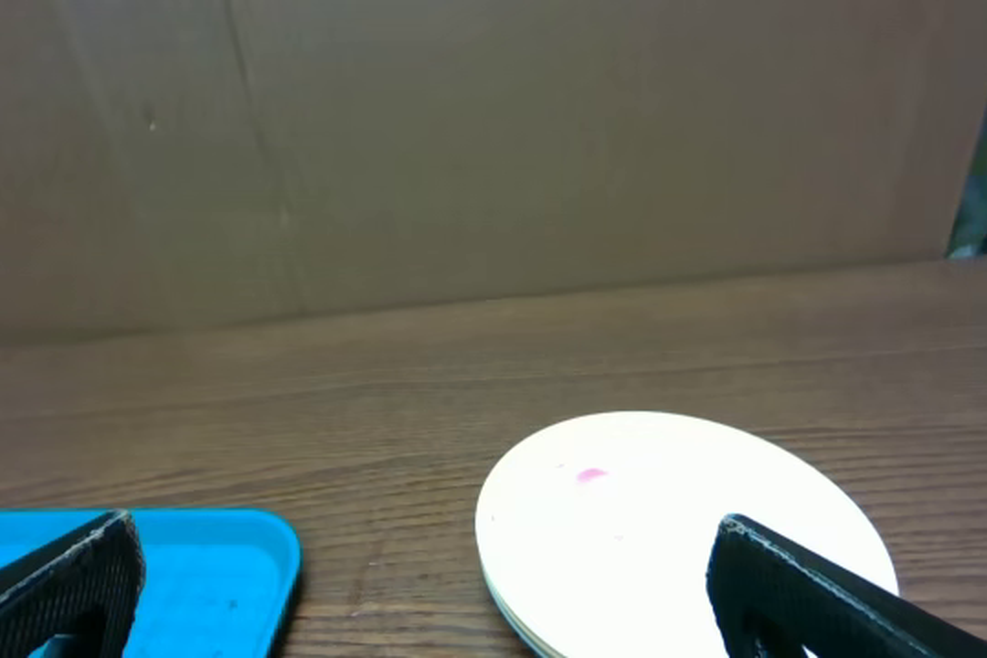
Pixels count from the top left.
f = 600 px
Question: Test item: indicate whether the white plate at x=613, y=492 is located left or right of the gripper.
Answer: right

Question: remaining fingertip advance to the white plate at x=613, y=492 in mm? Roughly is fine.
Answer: 194 mm

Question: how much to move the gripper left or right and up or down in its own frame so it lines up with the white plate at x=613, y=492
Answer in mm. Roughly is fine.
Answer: right 106 mm and down 153 mm

